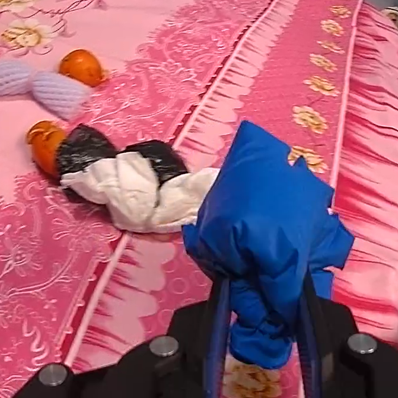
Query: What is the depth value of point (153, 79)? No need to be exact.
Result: ~46 centimetres
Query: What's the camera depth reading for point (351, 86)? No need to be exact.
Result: ~54 centimetres
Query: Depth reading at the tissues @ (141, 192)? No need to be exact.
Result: ~30 centimetres
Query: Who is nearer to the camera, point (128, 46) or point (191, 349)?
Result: Point (191, 349)
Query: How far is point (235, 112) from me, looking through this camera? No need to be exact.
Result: ~45 centimetres
